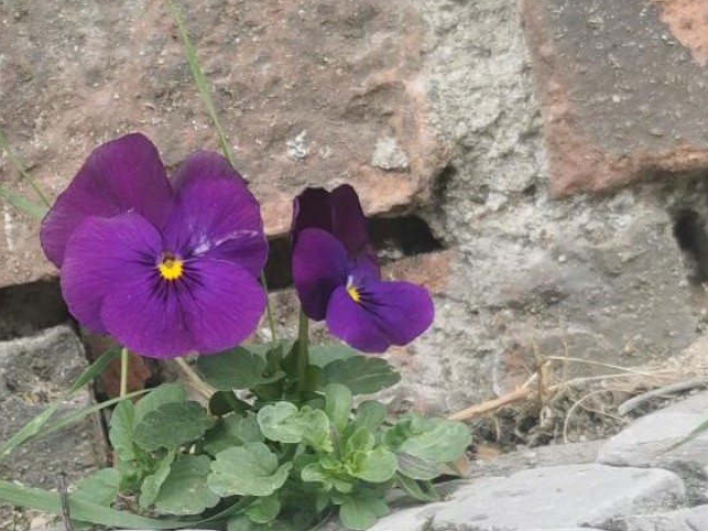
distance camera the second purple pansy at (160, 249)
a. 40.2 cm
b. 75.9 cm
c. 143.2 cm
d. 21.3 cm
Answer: a
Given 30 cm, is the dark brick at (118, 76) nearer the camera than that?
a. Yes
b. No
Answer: b
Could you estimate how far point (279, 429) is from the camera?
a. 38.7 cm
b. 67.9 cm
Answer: a
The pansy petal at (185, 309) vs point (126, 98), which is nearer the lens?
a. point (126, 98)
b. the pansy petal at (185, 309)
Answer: b
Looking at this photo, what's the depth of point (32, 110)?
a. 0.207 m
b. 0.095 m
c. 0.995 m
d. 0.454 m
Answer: d
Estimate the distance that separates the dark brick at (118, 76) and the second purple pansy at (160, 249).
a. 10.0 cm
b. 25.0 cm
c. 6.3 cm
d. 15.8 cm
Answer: c
